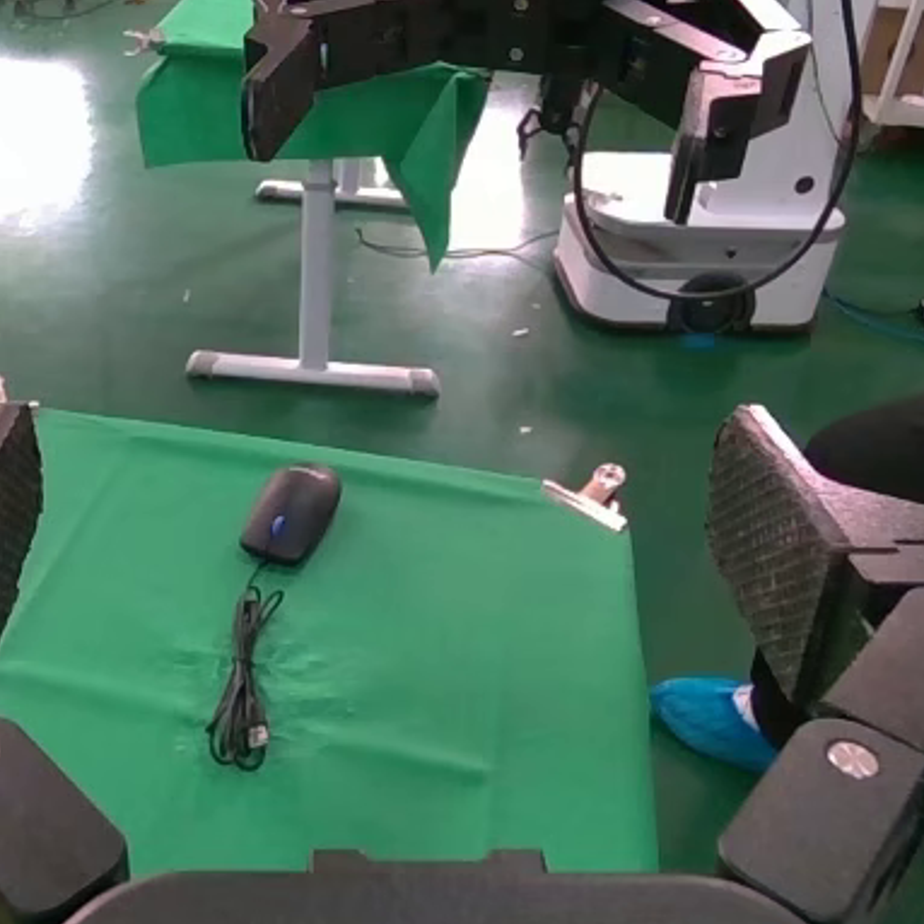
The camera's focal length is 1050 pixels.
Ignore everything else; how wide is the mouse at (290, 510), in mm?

Something like 63 mm.

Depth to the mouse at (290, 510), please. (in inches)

About 33.5 in.

